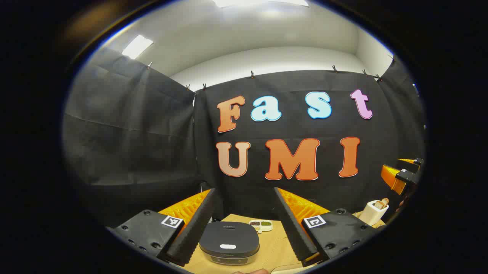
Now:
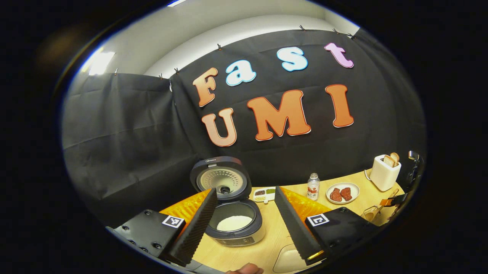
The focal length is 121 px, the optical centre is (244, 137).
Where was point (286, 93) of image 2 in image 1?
[304, 140]
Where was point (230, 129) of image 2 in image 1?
[242, 162]
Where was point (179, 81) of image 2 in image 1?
[204, 98]
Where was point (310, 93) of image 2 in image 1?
[326, 143]
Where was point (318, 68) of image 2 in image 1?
[339, 118]
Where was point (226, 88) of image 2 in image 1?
[249, 122]
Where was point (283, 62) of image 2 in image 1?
[309, 107]
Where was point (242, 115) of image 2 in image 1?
[258, 152]
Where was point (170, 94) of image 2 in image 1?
[191, 109]
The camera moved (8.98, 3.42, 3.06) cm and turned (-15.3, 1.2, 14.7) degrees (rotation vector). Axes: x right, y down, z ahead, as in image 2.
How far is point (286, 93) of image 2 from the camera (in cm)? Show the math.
Match in image 1: (304, 140)
Lens distortion: too large to triangulate
Estimated depth ≈ 68.1 cm
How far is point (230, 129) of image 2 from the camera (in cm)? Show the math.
Match in image 1: (242, 162)
Lens distortion: small
Without the rotation = (242, 162) rotated by (15.3, -1.2, -14.7) degrees = (242, 130)
Disparity in x = 242 - 230 = 12 px
Pixels from centre = 242 - 244 = -2 px
Depth = (focal length · move right - pixels from centre · move ahead) / disparity = (121 · 8.98 - (-2) · 3.06) / 12 = (1086.58 - (-6.12)) / 12 = 1092.7 / 12 = 91.1 cm
